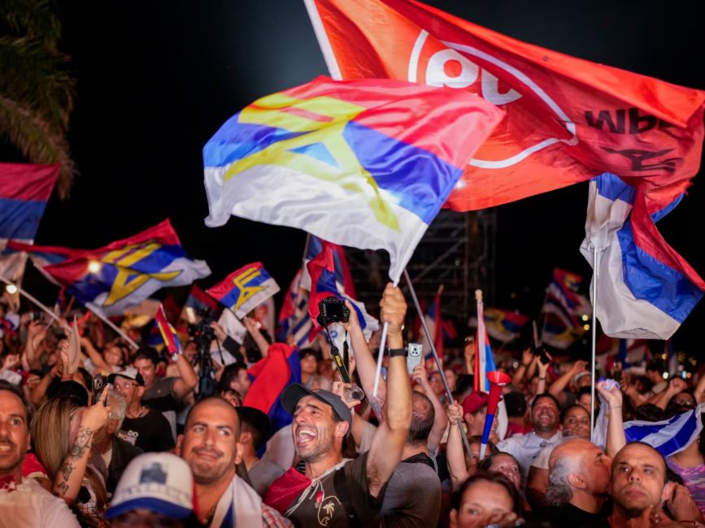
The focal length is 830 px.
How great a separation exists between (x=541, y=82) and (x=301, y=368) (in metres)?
5.06

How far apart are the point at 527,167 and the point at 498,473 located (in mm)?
2494

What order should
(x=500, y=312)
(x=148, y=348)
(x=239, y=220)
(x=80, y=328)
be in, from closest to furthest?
1. (x=148, y=348)
2. (x=80, y=328)
3. (x=500, y=312)
4. (x=239, y=220)

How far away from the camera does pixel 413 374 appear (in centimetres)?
620

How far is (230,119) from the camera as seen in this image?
5457 mm

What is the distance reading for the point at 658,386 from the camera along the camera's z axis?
11406 millimetres

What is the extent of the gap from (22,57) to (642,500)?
12935 mm

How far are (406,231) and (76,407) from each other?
2.22 m

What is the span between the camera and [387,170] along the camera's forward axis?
4.88 metres

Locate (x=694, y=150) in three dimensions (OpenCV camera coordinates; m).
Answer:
(2.08, -0.69, 5.06)

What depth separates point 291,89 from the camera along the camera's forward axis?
5.30 meters

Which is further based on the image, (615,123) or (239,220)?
(239,220)

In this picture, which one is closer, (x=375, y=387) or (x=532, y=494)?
(x=375, y=387)

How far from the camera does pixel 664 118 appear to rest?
4623 mm

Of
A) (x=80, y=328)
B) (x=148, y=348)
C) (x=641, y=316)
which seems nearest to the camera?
(x=641, y=316)

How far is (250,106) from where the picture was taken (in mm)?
5297

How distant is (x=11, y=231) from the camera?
11.3m

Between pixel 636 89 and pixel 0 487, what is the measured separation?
3.99 meters

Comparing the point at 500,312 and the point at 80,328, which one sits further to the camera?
the point at 500,312

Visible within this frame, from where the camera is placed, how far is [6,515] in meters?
3.80

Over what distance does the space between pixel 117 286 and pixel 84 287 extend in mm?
437

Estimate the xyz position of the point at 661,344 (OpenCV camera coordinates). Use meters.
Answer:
(16.80, 4.36, 45.25)

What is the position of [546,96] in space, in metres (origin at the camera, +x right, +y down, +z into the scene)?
(1.23, -1.06, 5.27)
